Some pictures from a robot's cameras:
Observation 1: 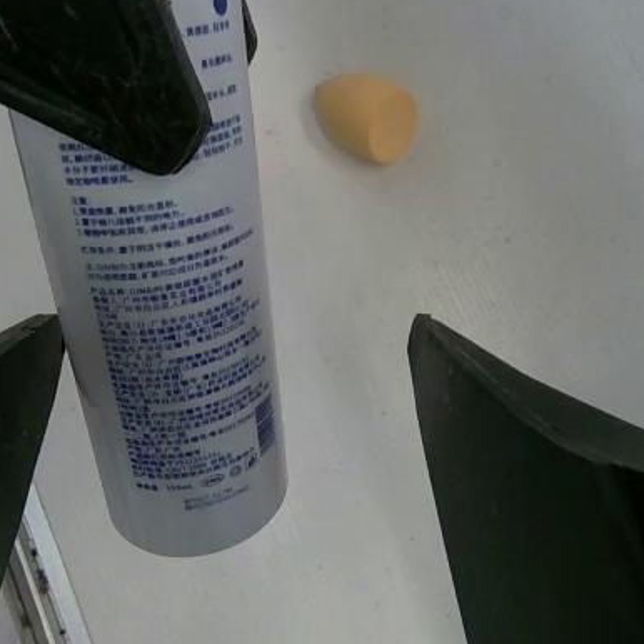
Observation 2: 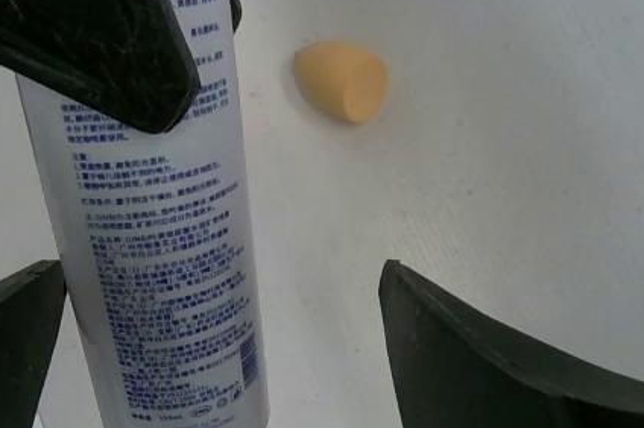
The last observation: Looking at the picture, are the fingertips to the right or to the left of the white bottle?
right
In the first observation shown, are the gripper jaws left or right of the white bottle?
right
